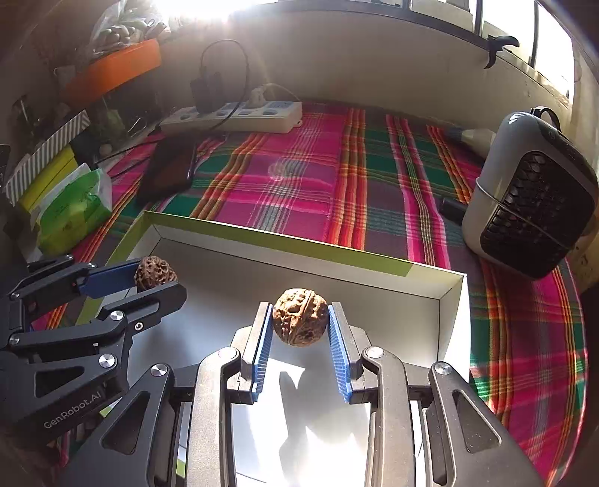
range point (x=455, y=255) to the paler walnut near (x=300, y=317) = 14.8 centimeters
depth offset point (x=234, y=153) relative to the paler walnut near (x=300, y=317) = 15.3 centimeters
closer to camera (point (x=376, y=96) vs point (x=270, y=423)) = Point (x=270, y=423)
measured depth of point (x=455, y=255) = 16.3 centimeters
distance from camera to point (x=282, y=426) = 10.2 centimeters
depth of point (x=271, y=118) = 27.5 centimeters
point (x=339, y=204)–point (x=234, y=153) distance = 15.1 centimeters
